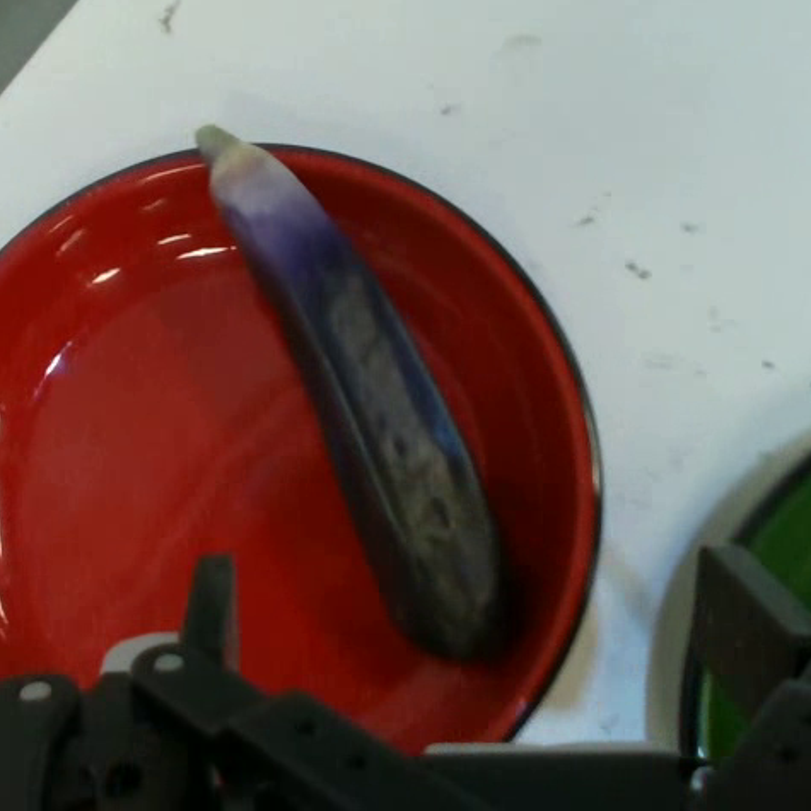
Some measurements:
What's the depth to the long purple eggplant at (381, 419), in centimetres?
33.2 cm
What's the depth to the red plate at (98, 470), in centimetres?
39.0 cm
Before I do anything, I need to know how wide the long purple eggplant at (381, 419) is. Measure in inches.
1.6 in
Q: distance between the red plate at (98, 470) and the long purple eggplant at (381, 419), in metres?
0.118 m
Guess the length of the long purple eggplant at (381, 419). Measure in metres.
0.184 m
